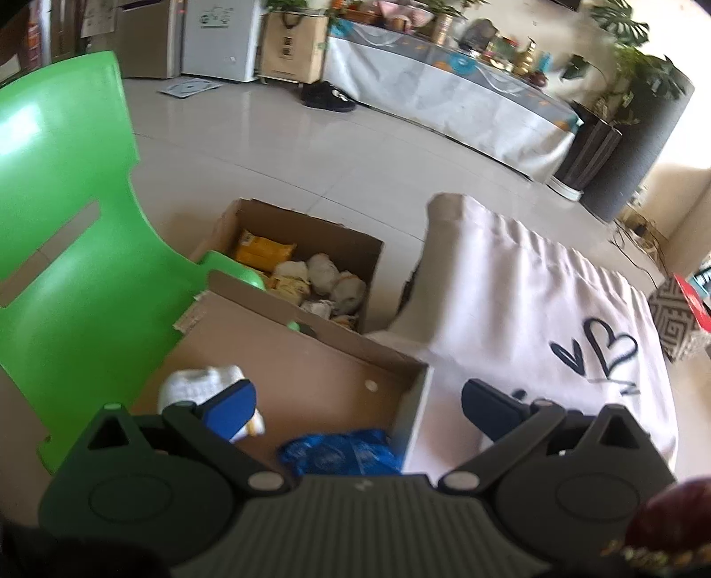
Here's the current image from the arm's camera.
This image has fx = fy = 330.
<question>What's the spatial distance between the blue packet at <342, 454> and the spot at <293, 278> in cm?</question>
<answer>46.0 cm.</answer>
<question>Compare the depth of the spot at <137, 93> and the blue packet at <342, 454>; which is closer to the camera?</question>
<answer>The blue packet at <342, 454>.</answer>
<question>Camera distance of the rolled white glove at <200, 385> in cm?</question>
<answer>20.0 cm.</answer>
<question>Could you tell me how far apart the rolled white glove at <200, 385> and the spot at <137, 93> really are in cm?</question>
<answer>194.1 cm.</answer>
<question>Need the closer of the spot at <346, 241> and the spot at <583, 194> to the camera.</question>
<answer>The spot at <346, 241>.</answer>
